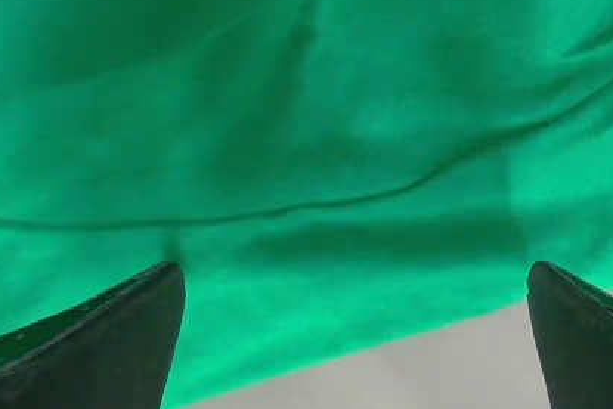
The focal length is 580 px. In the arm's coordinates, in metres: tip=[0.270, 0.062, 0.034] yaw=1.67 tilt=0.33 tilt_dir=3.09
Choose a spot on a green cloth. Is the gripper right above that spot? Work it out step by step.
Green cloth: pixel (361, 76)
Spot straight below the gripper: (353, 254)
Offset right in the picture ≈ 0.002 m
Offset up in the picture ≈ 0.050 m
Picture right, in the arm's axes = (cos(yaw), sin(yaw)) = (cos(1.67), sin(1.67)) = (-0.099, 0.995)
Picture up, in the arm's axes = (-sin(yaw), cos(yaw)) = (-0.995, -0.099)
Move = offset right × picture right + offset up × picture up = 0.002 × (-0.099, 0.995) + 0.050 × (-0.995, -0.099) = (-0.050, -0.003) m
Goal = tip + move = (0.270, 0.062) + (-0.050, -0.003) = (0.220, 0.059) m
Length of the move = √((-0.050)² + (-0.003)²) = 0.050 m
Lined up (within 0.02 m)? 0.050 ≥ 0.02, so no
